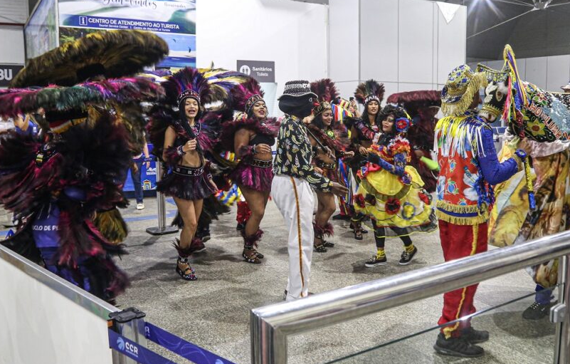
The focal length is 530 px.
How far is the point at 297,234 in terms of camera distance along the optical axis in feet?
12.0

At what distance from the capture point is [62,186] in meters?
2.73

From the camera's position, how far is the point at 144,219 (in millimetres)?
7283

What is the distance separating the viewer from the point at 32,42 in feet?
37.0

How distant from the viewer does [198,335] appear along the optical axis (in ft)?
11.3

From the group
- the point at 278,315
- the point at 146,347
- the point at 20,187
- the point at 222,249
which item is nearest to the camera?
the point at 278,315

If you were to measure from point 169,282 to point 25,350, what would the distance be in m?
2.67

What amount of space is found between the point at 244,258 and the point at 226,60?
4.88 m

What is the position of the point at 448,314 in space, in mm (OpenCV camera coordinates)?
(880, 712, 2890)

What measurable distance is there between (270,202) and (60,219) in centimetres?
657

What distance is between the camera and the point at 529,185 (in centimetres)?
309

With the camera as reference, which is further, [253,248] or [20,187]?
[253,248]

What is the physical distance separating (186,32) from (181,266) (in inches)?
206

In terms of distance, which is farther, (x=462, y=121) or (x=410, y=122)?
(x=410, y=122)

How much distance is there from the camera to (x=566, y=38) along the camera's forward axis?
68.4 feet

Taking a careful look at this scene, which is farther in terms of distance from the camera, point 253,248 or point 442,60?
point 442,60

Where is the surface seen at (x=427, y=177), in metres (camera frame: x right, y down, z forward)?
(1.65, -0.06, 6.23)

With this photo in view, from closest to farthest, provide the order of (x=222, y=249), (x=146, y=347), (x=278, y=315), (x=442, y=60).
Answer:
(x=278, y=315)
(x=146, y=347)
(x=222, y=249)
(x=442, y=60)

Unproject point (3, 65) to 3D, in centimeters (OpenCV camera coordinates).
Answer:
(-716, -295, 1342)

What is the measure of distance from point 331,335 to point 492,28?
63.6 ft

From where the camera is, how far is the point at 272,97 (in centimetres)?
954

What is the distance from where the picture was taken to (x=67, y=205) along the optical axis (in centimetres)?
277

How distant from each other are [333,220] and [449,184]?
416 centimetres
